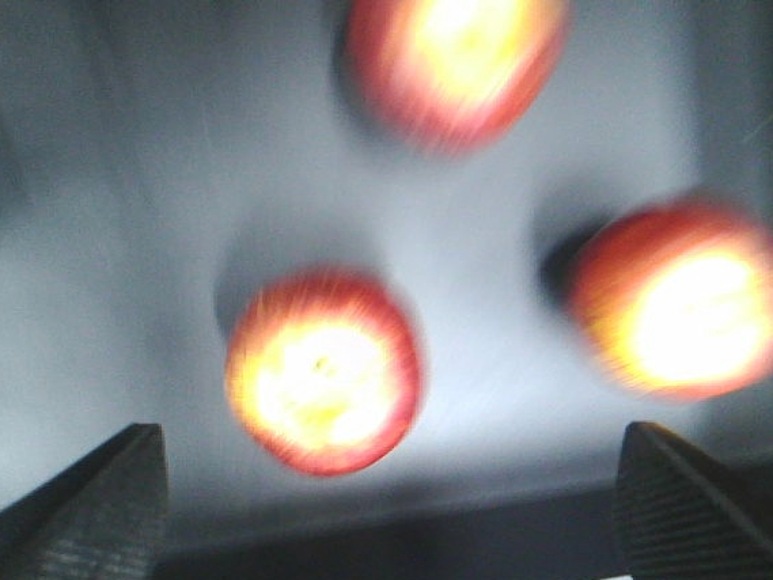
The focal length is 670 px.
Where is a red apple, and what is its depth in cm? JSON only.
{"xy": [688, 298], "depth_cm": 21.7}
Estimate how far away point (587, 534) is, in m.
0.272
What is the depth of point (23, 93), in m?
0.256
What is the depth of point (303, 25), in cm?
26.0
